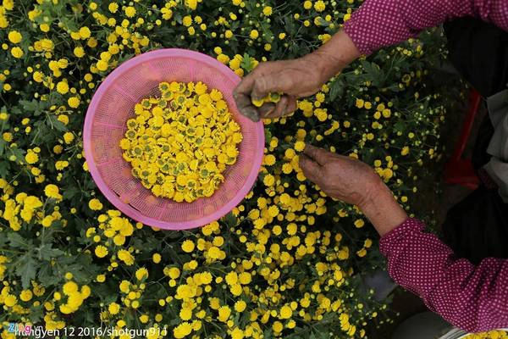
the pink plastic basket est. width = 29 cm
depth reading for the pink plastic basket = 120 cm
